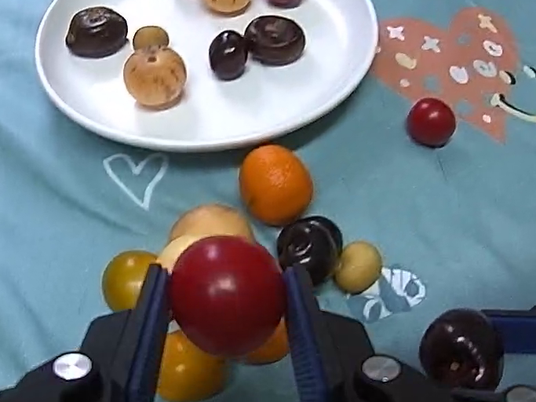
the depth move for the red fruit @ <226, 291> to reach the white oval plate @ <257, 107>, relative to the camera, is farther
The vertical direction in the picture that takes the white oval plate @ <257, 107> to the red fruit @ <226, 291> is down.
